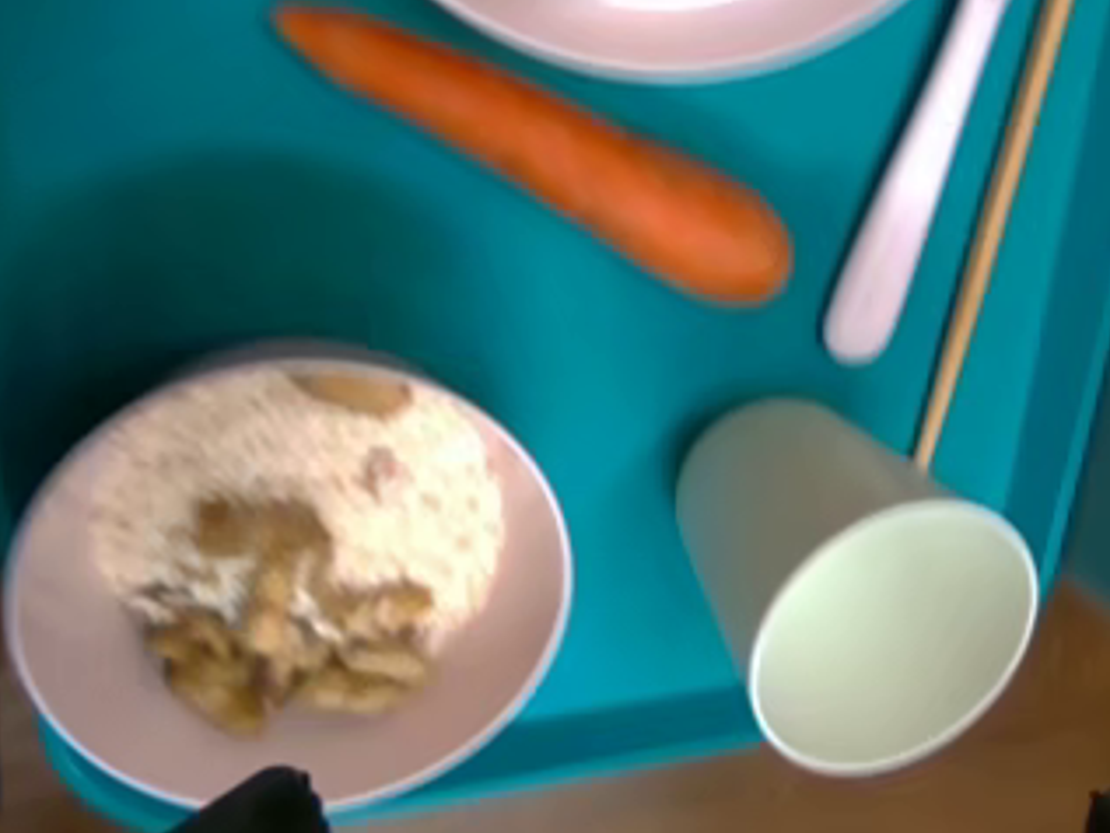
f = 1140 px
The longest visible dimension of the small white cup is 99 millimetres.
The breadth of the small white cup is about 68 millimetres.
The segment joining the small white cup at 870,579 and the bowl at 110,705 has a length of 181 millimetres.
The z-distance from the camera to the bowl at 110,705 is 258 millimetres.
